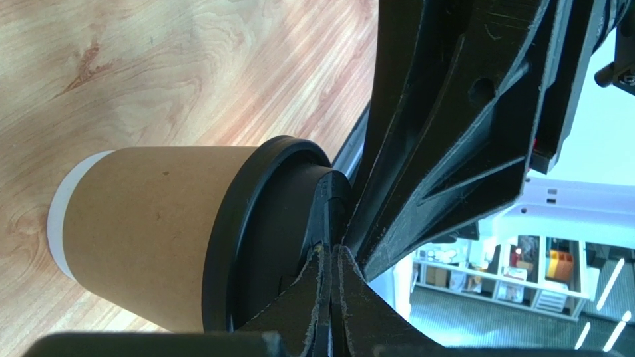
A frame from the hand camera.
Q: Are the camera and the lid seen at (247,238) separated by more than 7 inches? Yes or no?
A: no
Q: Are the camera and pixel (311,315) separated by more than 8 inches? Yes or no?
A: no
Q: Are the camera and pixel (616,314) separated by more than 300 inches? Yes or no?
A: no
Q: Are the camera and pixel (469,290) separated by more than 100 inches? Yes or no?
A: yes
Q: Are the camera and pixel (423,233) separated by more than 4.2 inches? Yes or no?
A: yes
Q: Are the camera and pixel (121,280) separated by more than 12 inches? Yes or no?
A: no
